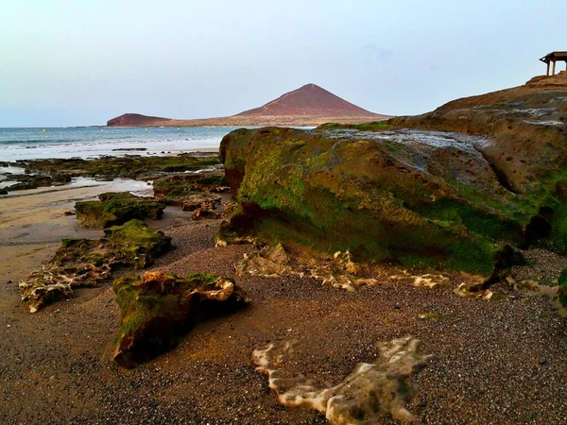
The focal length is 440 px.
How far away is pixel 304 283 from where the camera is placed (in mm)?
5242

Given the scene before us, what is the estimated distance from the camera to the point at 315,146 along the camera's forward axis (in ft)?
21.9

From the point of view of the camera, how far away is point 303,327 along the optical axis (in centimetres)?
417

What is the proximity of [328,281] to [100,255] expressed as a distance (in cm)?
393

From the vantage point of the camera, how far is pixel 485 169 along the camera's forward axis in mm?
6367

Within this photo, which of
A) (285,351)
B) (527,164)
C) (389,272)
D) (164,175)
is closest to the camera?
(285,351)

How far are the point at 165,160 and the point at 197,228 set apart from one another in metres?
16.9

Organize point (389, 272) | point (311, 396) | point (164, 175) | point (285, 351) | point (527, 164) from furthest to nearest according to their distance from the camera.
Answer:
point (164, 175), point (527, 164), point (389, 272), point (285, 351), point (311, 396)

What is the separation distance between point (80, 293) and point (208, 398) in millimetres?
3308

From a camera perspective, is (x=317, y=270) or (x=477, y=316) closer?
(x=477, y=316)

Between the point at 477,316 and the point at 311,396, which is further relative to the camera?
the point at 477,316

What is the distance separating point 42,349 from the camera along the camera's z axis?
14.4 ft

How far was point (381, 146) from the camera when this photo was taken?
5.89 meters

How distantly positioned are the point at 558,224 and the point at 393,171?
2388mm

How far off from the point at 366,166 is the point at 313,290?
1721 mm

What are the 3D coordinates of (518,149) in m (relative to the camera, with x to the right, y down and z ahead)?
(3.63, -0.97, 6.86)

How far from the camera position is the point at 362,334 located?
3.89 meters

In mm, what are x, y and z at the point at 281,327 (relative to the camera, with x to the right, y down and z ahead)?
(-23, 1098, 4246)

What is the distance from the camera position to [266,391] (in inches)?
129

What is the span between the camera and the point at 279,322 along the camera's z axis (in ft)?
14.3

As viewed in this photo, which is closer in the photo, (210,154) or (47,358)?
(47,358)

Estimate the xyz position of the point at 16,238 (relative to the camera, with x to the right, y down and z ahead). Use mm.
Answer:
(-5289, 515, 8797)

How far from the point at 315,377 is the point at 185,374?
109 centimetres
